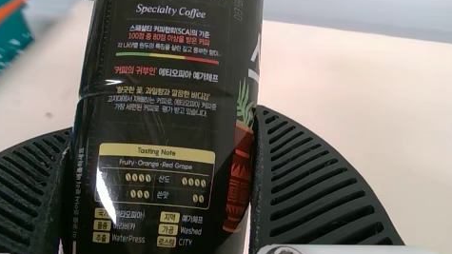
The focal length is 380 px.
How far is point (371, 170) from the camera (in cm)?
30.2
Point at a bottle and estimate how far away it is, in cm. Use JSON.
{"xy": [156, 194], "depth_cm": 9.6}
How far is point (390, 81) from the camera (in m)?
0.359
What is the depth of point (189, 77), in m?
0.102
